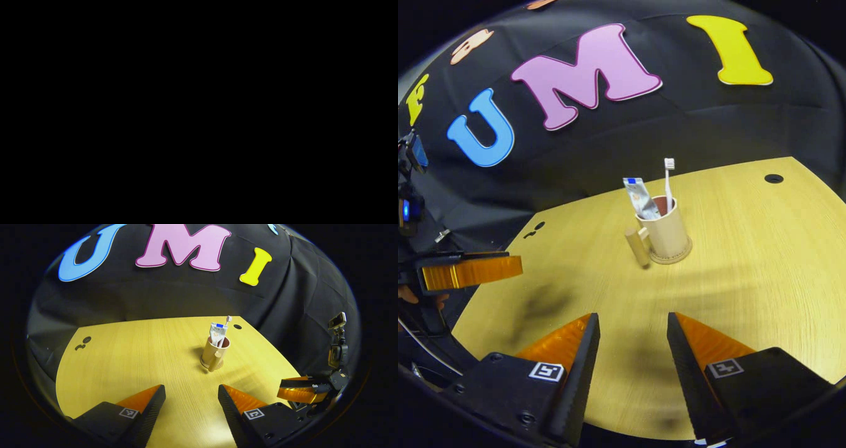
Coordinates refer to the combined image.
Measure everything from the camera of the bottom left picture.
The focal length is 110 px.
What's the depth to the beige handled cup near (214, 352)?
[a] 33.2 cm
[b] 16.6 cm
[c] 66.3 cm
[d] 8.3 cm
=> [a]
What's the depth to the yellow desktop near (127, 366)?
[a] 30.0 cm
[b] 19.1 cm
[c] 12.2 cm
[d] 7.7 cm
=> [a]
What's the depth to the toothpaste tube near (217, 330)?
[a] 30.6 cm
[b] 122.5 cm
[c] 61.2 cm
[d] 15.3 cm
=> [a]
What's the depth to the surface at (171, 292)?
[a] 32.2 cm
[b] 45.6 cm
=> [b]
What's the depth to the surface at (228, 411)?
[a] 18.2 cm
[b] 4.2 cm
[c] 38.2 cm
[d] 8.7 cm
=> [d]
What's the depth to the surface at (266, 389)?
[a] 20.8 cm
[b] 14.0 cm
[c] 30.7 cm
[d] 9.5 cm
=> [c]
